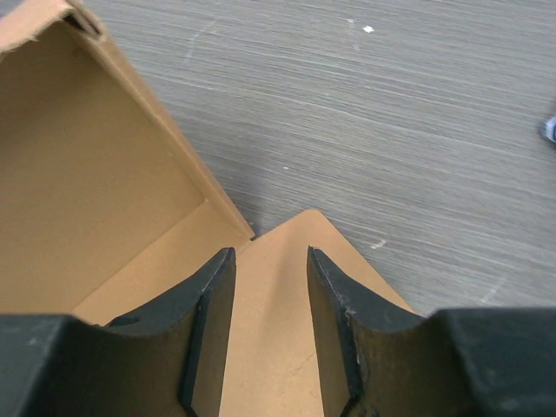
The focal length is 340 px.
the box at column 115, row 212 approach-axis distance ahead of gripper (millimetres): 69
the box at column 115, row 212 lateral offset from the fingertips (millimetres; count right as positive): -107
